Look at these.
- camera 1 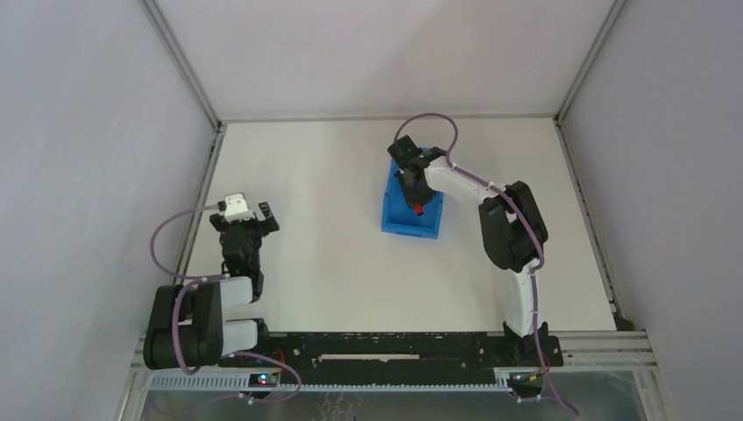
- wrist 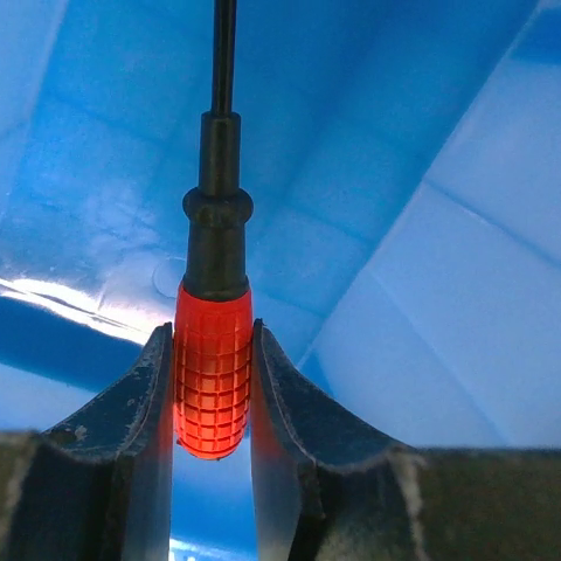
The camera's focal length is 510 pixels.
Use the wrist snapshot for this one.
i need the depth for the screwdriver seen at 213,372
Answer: 12.8 centimetres.
